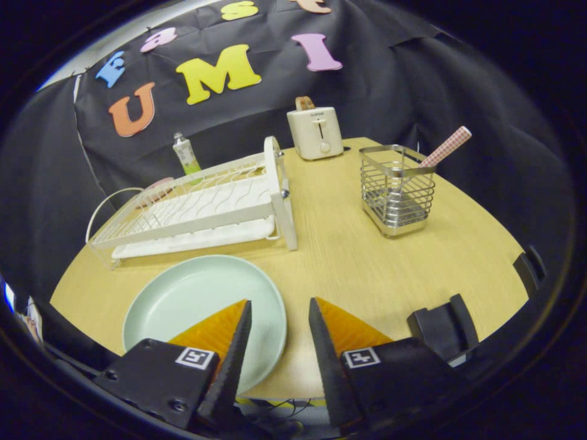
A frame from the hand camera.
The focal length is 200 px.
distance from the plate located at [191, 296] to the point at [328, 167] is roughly 429 mm
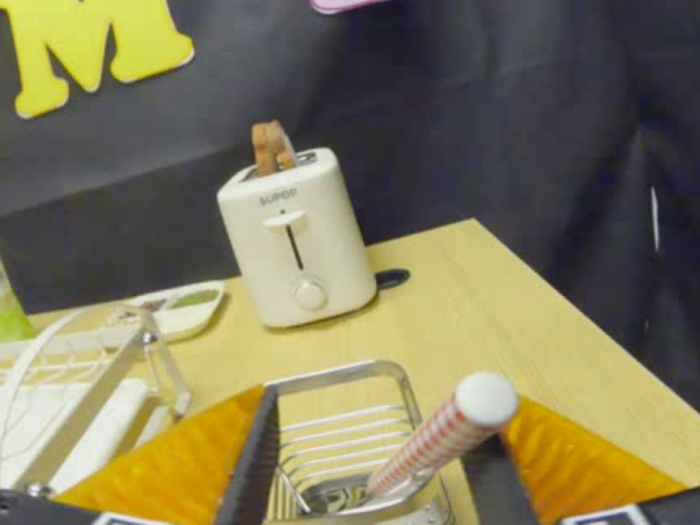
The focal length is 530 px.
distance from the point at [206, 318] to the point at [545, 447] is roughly 490 mm
